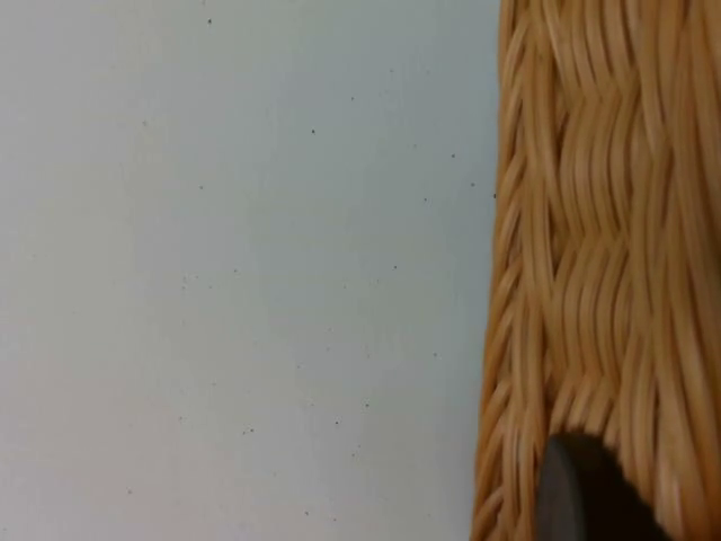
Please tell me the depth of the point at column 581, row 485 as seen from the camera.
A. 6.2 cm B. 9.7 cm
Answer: B
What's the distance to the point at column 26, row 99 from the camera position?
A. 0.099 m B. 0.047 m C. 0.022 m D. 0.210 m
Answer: D
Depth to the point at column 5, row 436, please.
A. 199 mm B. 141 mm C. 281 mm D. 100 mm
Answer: A
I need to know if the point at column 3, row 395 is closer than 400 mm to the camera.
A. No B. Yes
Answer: B
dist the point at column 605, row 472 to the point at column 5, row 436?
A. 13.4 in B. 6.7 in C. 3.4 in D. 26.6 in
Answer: B
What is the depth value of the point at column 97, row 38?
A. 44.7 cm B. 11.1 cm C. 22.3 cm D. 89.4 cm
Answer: C
